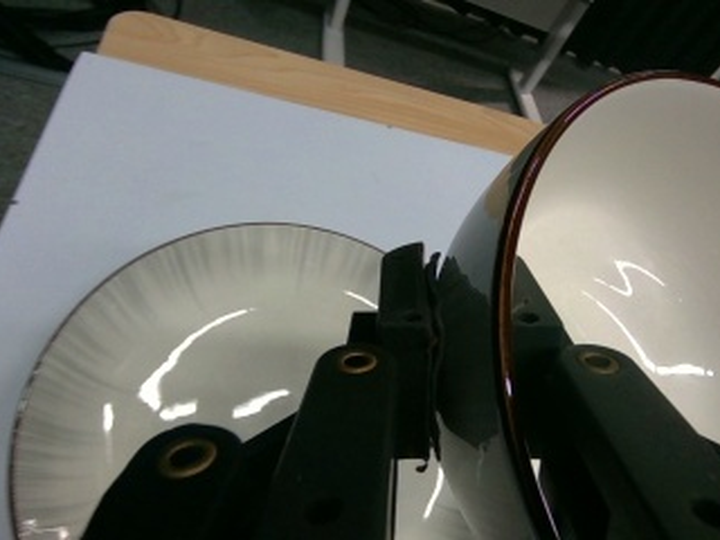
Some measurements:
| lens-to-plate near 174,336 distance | 21.4 centimetres. |
